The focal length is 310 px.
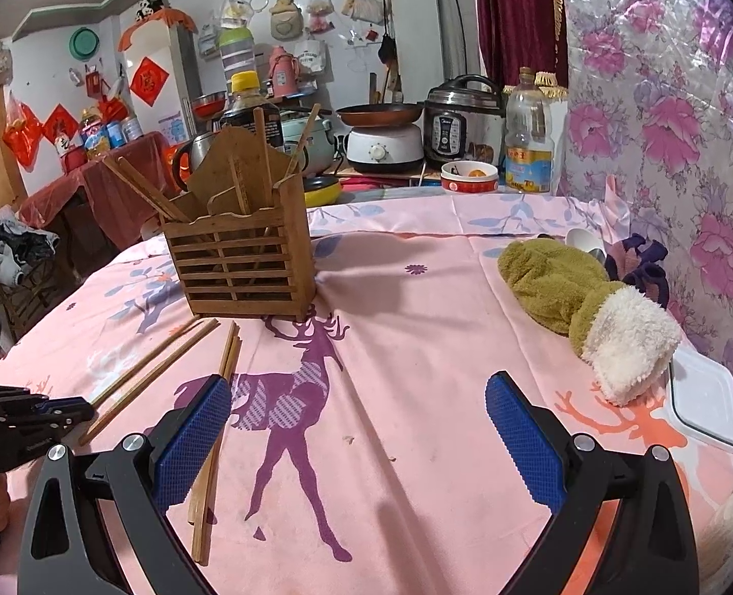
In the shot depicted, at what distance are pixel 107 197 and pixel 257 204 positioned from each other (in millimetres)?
1660

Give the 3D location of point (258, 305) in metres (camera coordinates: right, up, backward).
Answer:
(-0.110, -0.008, -0.307)

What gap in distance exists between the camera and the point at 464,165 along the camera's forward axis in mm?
607

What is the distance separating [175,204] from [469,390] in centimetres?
33.5

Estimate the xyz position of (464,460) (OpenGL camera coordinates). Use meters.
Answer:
(0.060, -0.100, -0.167)

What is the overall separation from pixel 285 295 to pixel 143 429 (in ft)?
0.618

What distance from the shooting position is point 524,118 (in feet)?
1.714

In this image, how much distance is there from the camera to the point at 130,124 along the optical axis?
1359mm

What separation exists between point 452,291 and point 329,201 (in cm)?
42.0

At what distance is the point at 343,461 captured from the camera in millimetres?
176

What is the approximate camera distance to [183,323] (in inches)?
12.42

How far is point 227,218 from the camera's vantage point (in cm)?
26.1

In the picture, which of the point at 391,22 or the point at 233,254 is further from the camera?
the point at 391,22

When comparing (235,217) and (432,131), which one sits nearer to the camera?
(235,217)

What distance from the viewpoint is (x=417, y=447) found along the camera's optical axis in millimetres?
180

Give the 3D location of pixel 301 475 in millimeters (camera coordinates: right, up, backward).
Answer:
(-39, -110, -169)

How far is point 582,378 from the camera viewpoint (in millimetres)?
202

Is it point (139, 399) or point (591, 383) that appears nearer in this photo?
point (591, 383)

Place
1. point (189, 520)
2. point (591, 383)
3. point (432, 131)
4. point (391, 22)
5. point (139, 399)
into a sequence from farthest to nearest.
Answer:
point (391, 22), point (432, 131), point (139, 399), point (591, 383), point (189, 520)

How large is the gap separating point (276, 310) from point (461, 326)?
18.0 cm

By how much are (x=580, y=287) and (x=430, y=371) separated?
14.5 cm

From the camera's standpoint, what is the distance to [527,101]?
1.626 ft

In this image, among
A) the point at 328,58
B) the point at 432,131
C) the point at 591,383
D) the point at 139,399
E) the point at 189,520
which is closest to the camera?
the point at 189,520
